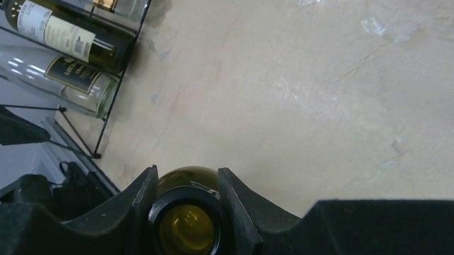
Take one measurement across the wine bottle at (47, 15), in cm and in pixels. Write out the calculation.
Actual size ≈ 7.3 cm
Edge pixels: (36, 41), (54, 0)
Size in pixels = √((54 − 36)² + (41 − 0)²) = 45 px
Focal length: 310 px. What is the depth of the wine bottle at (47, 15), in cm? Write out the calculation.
Distance from the camera = focal length × actual size ÷ size in pixels = 310 × 7.3 ÷ 45 = 50.3 cm
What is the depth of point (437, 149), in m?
0.251
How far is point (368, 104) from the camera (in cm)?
29.0
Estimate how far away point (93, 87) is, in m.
0.518
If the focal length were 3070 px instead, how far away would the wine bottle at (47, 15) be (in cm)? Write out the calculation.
Distance from the camera = focal length × actual size ÷ size in pixels = 3070 × 7.3 ÷ 45 = 498.0 cm
